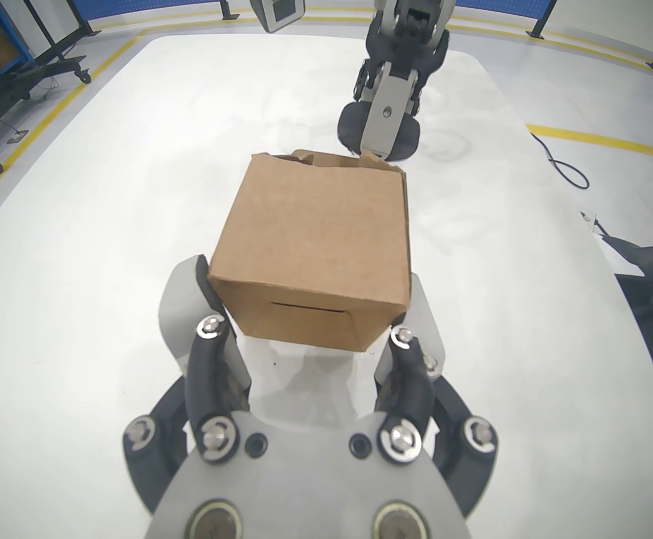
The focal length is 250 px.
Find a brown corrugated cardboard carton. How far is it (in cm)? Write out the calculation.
Position in the image: (311, 259)
Endpoints: (217, 243), (409, 255)
Apparent span = sqrt((409 - 217)^2 + (255 - 243)^2) = 192 px
Real span ≈ 7.5 cm
Distance = focal length * real span / apparent span = 250 * 7.5 / 192 = 9.8 cm
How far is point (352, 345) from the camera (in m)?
0.14
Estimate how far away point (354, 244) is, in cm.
9.6
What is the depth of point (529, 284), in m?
0.19
